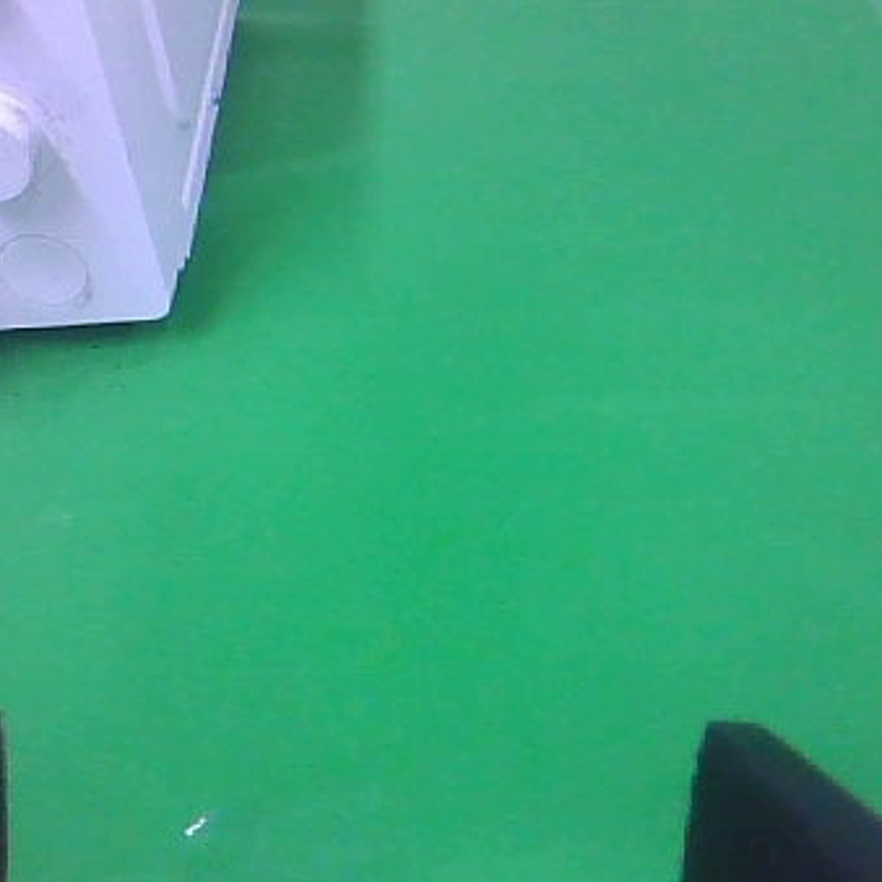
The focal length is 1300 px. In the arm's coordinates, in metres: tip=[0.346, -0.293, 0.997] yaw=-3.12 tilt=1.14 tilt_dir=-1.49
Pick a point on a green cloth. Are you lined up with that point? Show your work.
Green cloth: at (563, 412)
Spot straight below the gripper: below the picture
Gap right in the picture ≈ 0.057 m
Gap up in the picture ≈ 0.297 m
Picture right, in the arm's axes = (cos(yaw), sin(yaw)) = (cos(-3.12), sin(-3.12)) = (-1.000, -0.022)
Picture up, in the arm's axes = (-sin(yaw), cos(yaw)) = (0.022, -1.000)
Move = gap right × picture right + gap up × picture up = 0.057 × (-1.000, -0.022) + 0.297 × (0.022, -1.000) = (-0.050, -0.298) m
Target = tip + move = (0.346, -0.293) + (-0.050, -0.298) = (0.296, -0.591) m
Length of the move = √((-0.050)² + (-0.298)²) = 0.302 m
Lined up (within 0.02 m)? 0.302 ≥ 0.02, so no
